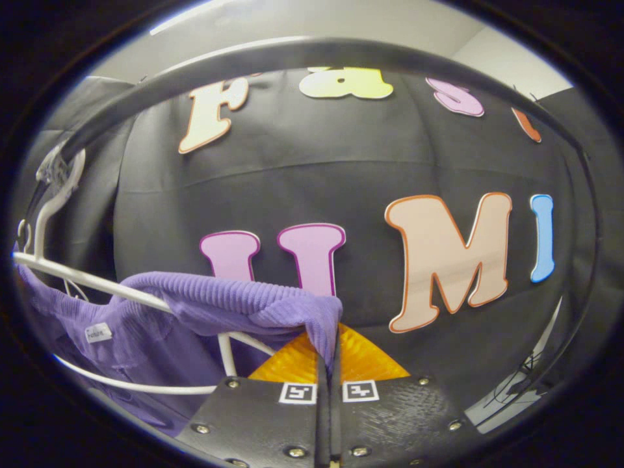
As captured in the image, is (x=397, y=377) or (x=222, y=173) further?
(x=222, y=173)

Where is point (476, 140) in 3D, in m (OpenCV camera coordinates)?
(0.418, -0.285, 0.356)

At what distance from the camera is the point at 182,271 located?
1.324ft

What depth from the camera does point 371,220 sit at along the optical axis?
1.200 feet

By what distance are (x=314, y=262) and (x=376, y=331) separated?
0.690ft

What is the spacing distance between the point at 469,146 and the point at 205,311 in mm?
597

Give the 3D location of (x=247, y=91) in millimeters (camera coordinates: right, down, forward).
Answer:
(-187, -448, 426)

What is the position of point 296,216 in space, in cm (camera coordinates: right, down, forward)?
(-3.0, -3.8, 38.7)

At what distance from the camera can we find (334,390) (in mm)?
62

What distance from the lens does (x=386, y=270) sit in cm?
36.1

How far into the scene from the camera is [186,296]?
112 millimetres

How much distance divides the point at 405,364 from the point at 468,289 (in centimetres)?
25.0

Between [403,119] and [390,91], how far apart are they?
4.58 inches

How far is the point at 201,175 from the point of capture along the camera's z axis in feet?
1.371

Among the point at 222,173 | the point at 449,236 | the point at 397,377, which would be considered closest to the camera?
the point at 397,377

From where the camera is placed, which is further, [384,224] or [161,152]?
[161,152]

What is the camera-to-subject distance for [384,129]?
379 mm

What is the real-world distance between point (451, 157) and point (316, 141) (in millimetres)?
301

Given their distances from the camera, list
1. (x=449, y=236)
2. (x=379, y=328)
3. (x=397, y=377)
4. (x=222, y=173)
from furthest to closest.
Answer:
(x=222, y=173), (x=379, y=328), (x=449, y=236), (x=397, y=377)

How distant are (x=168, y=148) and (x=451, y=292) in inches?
31.69

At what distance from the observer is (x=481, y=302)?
341mm

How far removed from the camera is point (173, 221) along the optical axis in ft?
1.379
